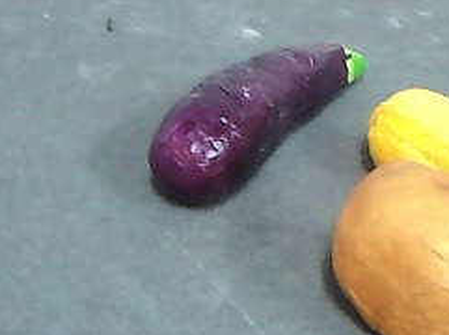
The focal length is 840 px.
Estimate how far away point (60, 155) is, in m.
0.35
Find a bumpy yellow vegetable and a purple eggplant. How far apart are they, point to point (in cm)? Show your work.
Bumpy yellow vegetable: at (420, 125), depth ≈ 35.6 cm
Purple eggplant: at (217, 134), depth ≈ 32.9 cm
Gap across the image ≈ 8.2 cm
Depth gap = 35.6 − 32.9 = 2.7 cm
Total distance = √(gap across the image² + depth gap²) = √(8.2² + 2.7²) = 8.6 cm
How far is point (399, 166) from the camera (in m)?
0.30
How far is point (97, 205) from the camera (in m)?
0.33
